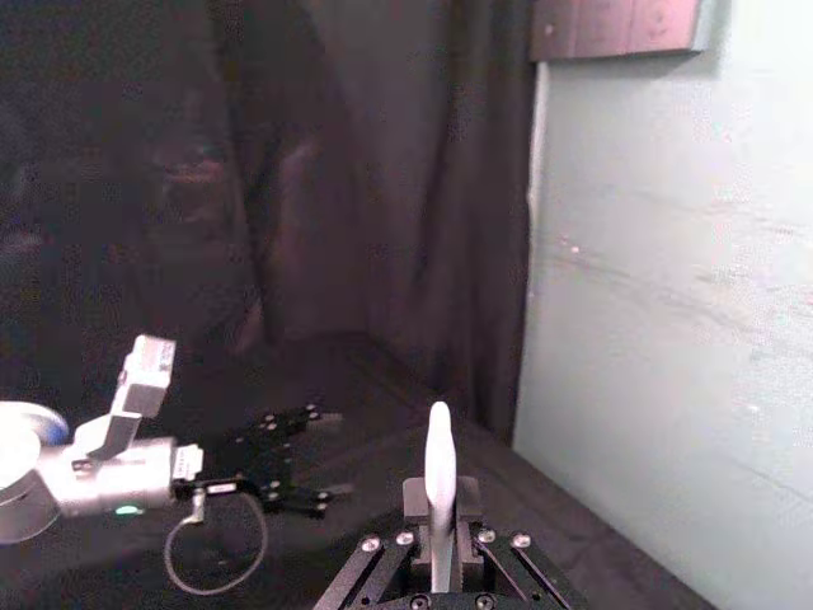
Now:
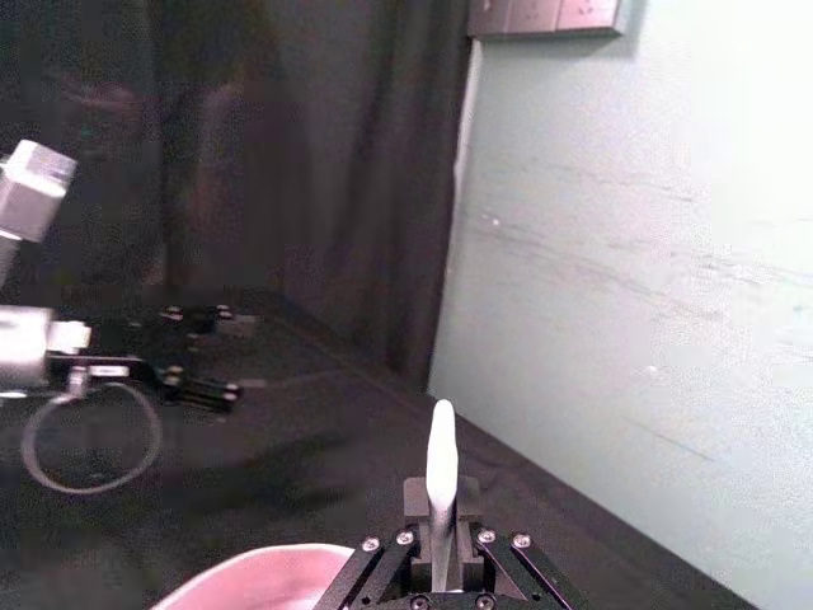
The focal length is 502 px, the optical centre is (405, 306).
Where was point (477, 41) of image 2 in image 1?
[542, 63]
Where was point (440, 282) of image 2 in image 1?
[521, 310]
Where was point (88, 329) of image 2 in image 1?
[202, 452]
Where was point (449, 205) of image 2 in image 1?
[525, 233]
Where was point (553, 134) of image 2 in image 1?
[630, 159]
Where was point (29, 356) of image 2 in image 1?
[159, 485]
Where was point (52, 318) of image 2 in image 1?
[174, 445]
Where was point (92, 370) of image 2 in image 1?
[208, 489]
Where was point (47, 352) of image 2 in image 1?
[173, 480]
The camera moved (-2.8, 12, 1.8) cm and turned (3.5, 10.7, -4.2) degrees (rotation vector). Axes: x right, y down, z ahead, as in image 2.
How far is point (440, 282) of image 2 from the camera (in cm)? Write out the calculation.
In image 1: (521, 310)
Lens distortion: small
Without the rotation = (521, 310) rotated by (-3.5, -10.7, 4.2) degrees = (424, 345)
Parallax in y = 345 − 282 = 63 px
Pixels from centre = 345 − 306 = 39 px
Depth = (focal length × move down − pixels from centre × move ahead) ÷ parallax = (502 × 12 − 39 × 1.8) ÷ 63 = (6024 − 70.2) ÷ 63 = 5953.8 ÷ 63 = 94.5 cm
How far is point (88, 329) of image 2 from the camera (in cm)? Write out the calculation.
In image 1: (202, 452)
Lens distortion: small
Without the rotation = (202, 452) rotated by (-3.5, -10.7, 4.2) degrees = (64, 482)
Parallax in y = 482 − 329 = 153 px
Pixels from centre = 482 − 306 = 176 px
Depth = (focal length × move down − pixels from centre × move ahead) ÷ parallax = (502 × 12 − 176 × 1.8) ÷ 153 = (6024 − 316.8) ÷ 153 = 5707.2 ÷ 153 = 37.3 cm
